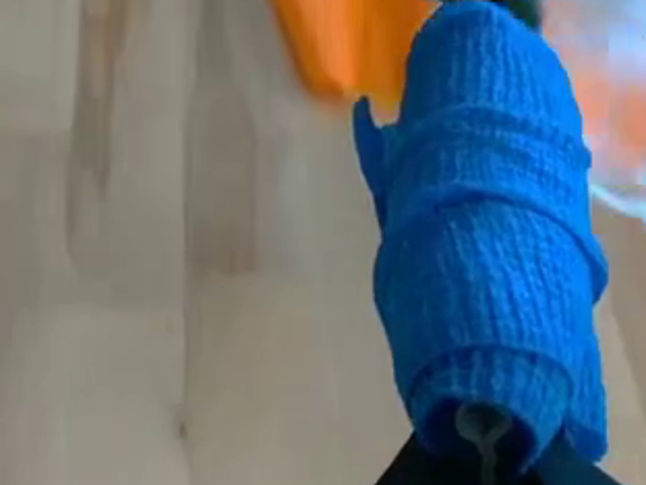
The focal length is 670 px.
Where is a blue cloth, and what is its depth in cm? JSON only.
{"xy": [489, 270], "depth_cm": 9.0}
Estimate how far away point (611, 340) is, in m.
0.285
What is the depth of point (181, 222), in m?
0.265
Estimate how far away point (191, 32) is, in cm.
30.9
